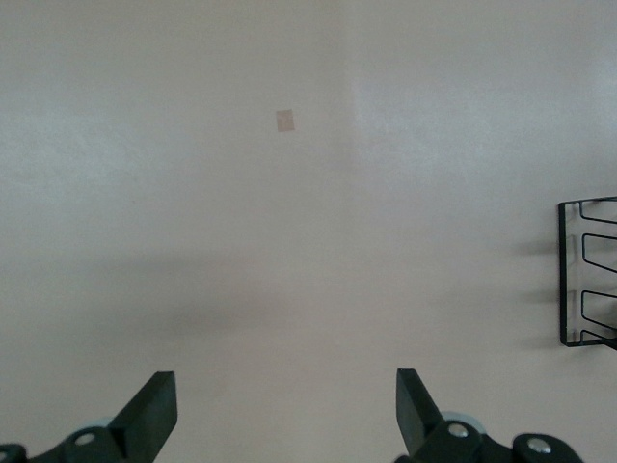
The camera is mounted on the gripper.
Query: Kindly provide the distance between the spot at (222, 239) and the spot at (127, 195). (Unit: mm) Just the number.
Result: 153
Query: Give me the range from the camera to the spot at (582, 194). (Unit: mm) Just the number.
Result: 557
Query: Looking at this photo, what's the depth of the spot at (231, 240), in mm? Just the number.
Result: 559
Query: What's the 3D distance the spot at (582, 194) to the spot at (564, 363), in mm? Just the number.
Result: 267
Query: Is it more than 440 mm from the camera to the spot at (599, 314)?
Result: yes
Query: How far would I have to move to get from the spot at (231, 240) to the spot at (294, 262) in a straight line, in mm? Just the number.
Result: 99
